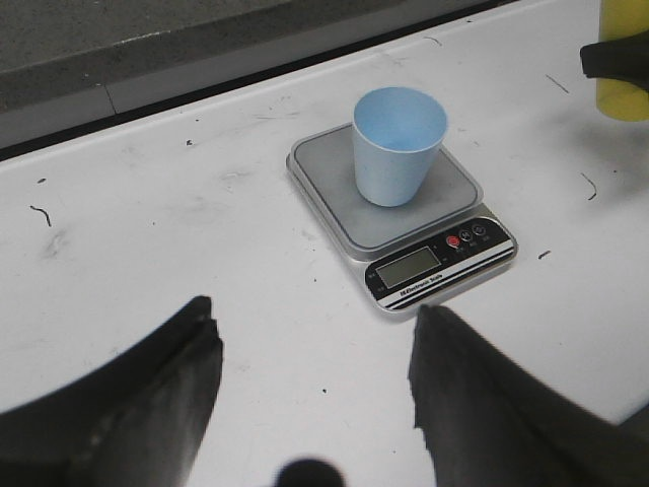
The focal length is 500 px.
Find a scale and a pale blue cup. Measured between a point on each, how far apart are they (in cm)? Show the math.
Scale: at (418, 253), depth ≈ 43.2 cm
Pale blue cup: at (400, 122), depth ≈ 42.9 cm
Difference in the image plane ≈ 11.4 cm
Depth difference = 43.2 - 42.9 = 0.3 cm
Straight-line distance = sqrt(difference in the image plane^2 + depth difference^2) = sqrt(11.4^2 + 0.3^2) = 11.4 cm
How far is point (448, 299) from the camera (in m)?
0.430
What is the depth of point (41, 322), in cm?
40.8
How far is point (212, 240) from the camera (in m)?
0.461
